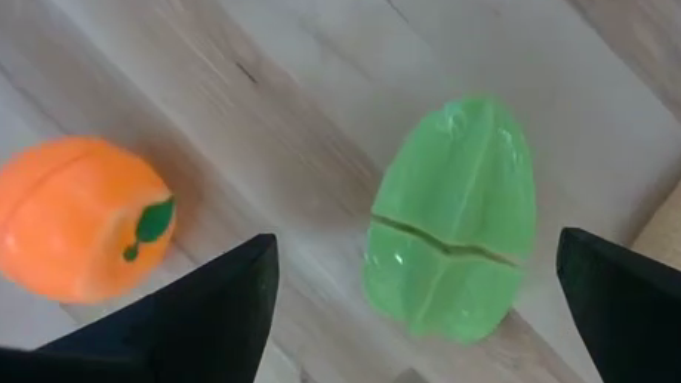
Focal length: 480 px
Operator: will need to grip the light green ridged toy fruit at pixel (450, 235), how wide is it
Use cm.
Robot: Around 5cm across.
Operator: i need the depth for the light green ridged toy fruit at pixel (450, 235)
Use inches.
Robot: It's roughly 5in from the lens.
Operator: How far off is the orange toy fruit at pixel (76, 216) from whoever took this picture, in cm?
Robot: About 14cm.
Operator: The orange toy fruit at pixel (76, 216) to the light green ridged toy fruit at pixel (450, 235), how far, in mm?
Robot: My estimate is 109mm.
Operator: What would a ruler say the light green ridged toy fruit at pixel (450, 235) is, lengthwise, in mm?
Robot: Best guess, 73mm.
